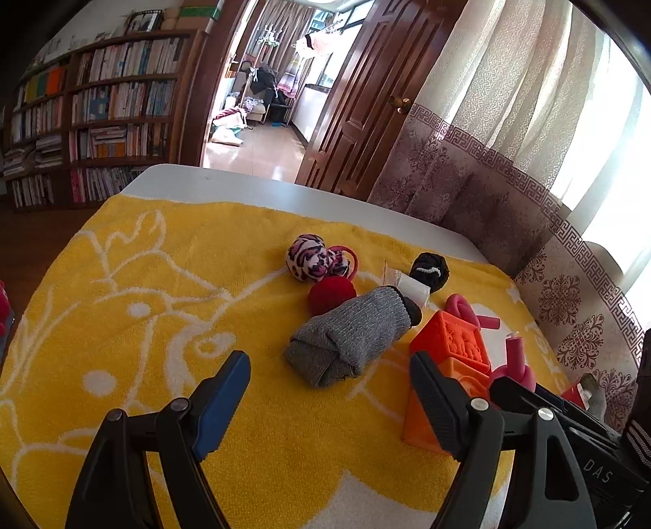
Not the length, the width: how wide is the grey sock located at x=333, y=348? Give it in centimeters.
4
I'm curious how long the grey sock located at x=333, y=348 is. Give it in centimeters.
9
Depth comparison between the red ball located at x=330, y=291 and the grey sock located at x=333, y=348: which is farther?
red ball
